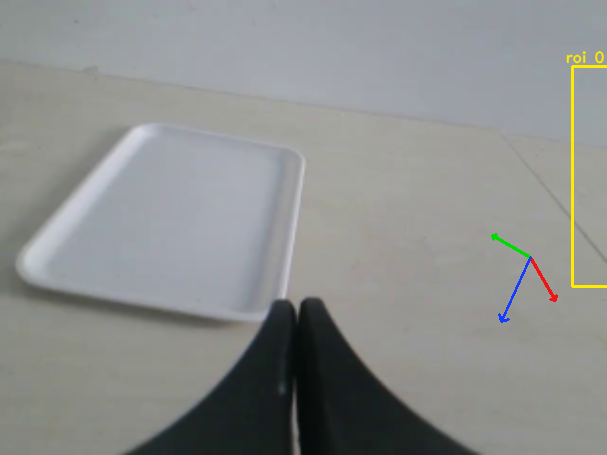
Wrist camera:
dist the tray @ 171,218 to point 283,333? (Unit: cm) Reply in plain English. The actual distance between the tray @ 171,218 and point 283,333 is close to 33.8 centimetres.
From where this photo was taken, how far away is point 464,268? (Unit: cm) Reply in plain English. The camera's distance to point 464,268 comes out to 42.1 centimetres.
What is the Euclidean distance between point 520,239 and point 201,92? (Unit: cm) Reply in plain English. The estimated distance from point 201,92 to point 520,239 is 44.1 centimetres.
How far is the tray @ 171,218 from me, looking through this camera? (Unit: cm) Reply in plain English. Along the camera's viewing axis, the tray @ 171,218 is 41.5 centimetres out.
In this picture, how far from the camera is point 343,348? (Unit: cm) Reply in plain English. The depth at point 343,348 is 9.2 centimetres.
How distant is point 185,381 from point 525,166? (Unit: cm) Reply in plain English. The segment joining point 525,166 and point 185,381 has a length of 50.9 centimetres.
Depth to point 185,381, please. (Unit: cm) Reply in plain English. The z-distance from the camera to point 185,381 is 29.1 centimetres.
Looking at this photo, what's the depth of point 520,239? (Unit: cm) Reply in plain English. In camera coordinates, point 520,239 has a depth of 47.2 centimetres.
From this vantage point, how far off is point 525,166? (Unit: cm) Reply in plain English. The distance from the camera to point 525,166 is 61.0 centimetres.
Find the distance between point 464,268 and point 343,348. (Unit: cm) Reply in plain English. The actual distance between point 464,268 and point 343,348 is close to 35.8 centimetres.
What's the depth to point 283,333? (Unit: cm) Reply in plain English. The picture puts point 283,333 at a depth of 9.6 centimetres.
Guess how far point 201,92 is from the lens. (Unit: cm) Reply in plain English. Along the camera's viewing axis, point 201,92 is 64.7 centimetres out.
